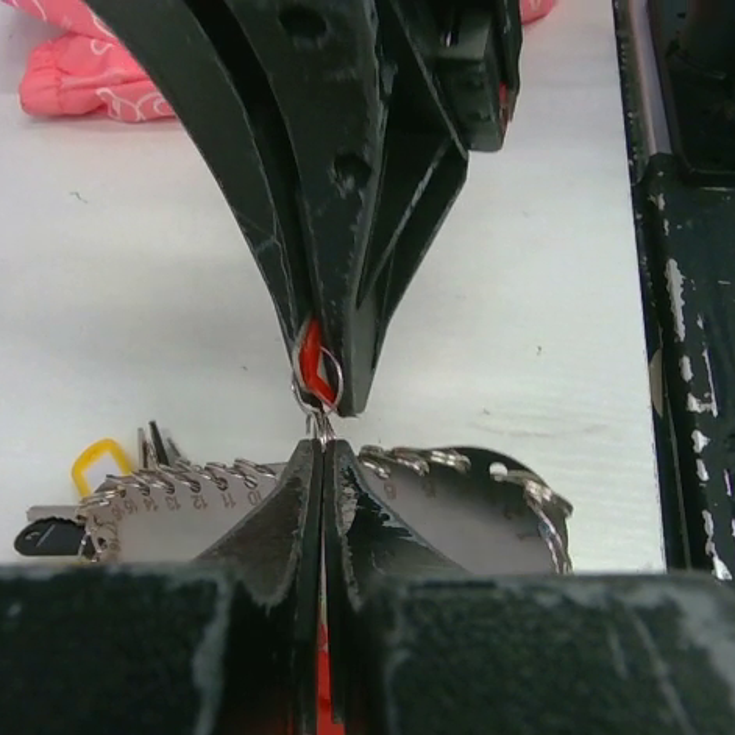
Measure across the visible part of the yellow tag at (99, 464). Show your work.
Actual size ≈ 2.3 cm
Opposite edges: (74, 478), (124, 451)
Size in pixels = √((124 − 74)² + (478 − 451)²) = 57 px
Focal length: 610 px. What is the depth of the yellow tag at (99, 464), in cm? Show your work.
Distance = focal length × actual size / size in pixels = 610 × 2.3 / 57 = 24.6 cm
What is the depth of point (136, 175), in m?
0.362
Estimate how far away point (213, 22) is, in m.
0.098
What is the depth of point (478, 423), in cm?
24.5
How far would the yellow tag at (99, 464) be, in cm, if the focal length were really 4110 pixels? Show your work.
Distance = focal length × actual size / size in pixels = 4110 × 2.3 / 57 = 165.8 cm
